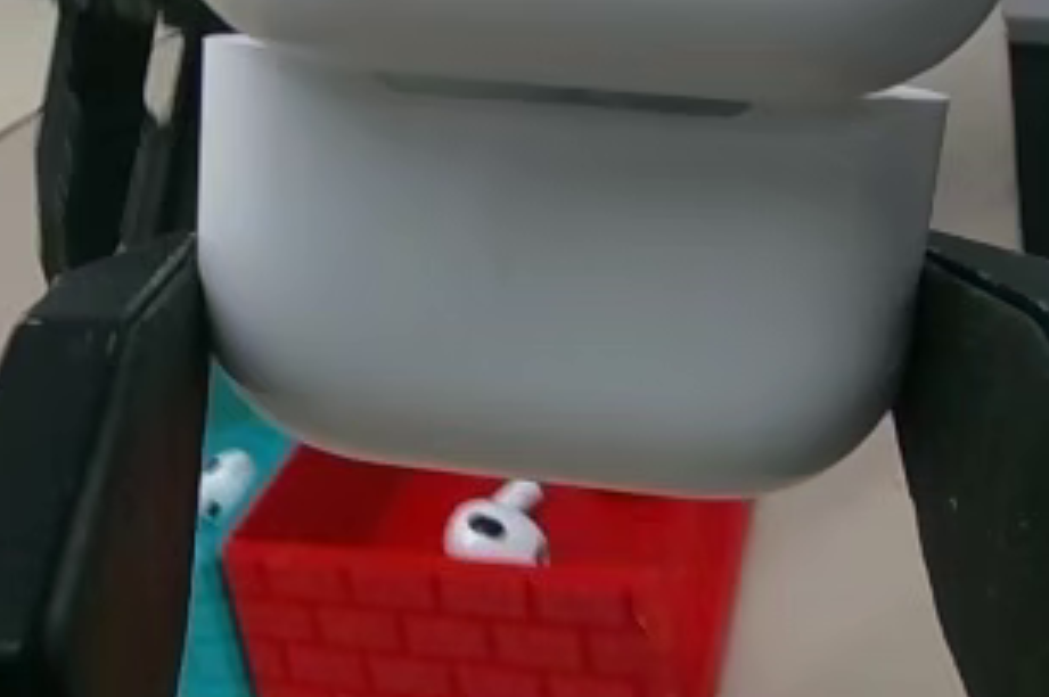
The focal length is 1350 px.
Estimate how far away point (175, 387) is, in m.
0.089
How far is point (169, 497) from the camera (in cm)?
8.4
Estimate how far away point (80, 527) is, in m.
0.065
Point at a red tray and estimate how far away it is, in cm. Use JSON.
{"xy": [586, 654], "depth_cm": 19.2}
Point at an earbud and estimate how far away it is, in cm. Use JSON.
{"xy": [493, 527], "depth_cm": 23.6}
